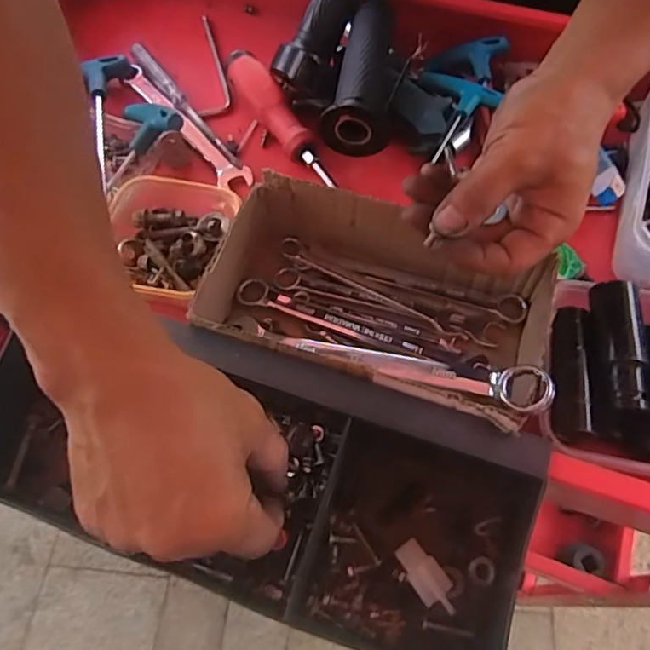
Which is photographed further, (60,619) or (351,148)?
(60,619)

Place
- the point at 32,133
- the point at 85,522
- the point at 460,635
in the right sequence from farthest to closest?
the point at 460,635 > the point at 85,522 > the point at 32,133

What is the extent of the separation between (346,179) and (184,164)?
0.13m

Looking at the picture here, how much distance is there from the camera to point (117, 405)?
23.7 centimetres

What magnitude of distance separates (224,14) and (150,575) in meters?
0.82

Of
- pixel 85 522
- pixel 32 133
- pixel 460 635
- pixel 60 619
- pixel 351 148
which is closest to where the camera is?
pixel 32 133

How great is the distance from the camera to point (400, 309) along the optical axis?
37.3cm

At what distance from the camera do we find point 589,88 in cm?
27.4

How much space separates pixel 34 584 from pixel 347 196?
87.3 cm

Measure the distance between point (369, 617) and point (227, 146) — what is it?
1.120ft

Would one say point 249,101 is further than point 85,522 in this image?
Yes

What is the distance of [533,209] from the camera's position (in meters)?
0.30

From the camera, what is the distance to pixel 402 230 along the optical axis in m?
0.35

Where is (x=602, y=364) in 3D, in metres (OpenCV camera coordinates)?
(0.159, 0.021, 0.319)

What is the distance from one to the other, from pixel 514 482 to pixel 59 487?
0.26m

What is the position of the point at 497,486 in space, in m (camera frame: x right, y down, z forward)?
(0.101, 0.092, 0.332)

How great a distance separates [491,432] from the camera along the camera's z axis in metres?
0.29

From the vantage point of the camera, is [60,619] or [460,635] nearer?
[460,635]

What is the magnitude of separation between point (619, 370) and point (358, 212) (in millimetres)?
179

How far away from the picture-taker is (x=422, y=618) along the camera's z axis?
309 millimetres

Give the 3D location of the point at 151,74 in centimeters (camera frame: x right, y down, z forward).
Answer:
(-14.9, -21.7, 47.7)

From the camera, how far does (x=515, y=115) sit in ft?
0.92

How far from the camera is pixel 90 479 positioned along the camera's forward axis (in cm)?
25.2
